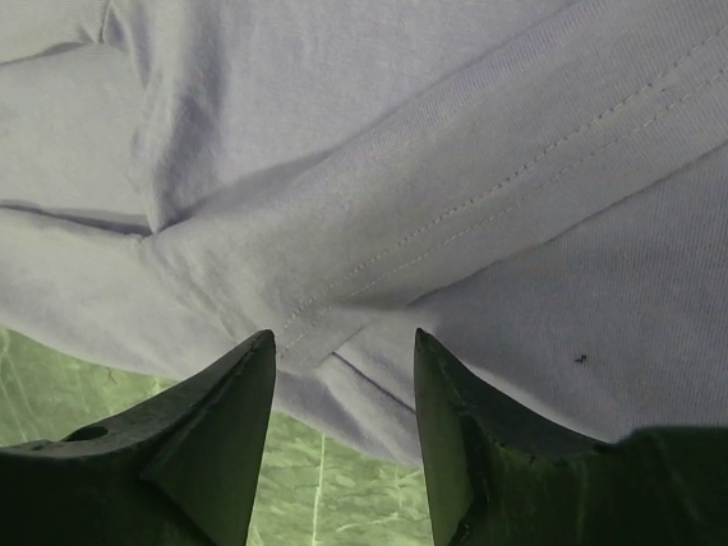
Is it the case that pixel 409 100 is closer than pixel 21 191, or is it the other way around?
pixel 409 100

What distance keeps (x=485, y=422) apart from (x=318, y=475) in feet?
0.54

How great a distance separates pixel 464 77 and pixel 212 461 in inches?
4.08

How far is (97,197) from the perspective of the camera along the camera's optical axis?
21.9 cm

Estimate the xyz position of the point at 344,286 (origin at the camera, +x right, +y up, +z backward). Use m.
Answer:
(-0.007, -0.005, -0.168)

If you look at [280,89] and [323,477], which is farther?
[323,477]

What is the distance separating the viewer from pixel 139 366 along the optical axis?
26.0cm

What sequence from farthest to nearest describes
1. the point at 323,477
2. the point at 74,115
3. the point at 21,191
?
1. the point at 21,191
2. the point at 323,477
3. the point at 74,115

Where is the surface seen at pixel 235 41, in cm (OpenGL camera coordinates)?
(-3.9, 7.0, -15.2)

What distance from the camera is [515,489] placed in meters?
0.05

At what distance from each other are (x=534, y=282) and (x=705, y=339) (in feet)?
0.14

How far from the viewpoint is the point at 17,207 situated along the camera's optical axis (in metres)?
0.26

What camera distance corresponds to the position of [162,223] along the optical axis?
0.20 meters

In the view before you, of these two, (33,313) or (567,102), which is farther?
(33,313)

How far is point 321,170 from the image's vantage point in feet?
0.51

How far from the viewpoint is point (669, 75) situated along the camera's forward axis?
0.10 m

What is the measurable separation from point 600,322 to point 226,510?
0.10 meters

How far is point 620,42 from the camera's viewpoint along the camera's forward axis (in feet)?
0.35

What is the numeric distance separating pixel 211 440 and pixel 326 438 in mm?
132

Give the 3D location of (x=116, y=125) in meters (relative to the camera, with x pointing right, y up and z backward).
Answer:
(-0.095, 0.057, -0.193)

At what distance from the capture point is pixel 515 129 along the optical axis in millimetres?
124

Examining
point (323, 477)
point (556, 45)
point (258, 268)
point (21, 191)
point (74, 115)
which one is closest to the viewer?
point (556, 45)

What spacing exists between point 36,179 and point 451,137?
207 millimetres
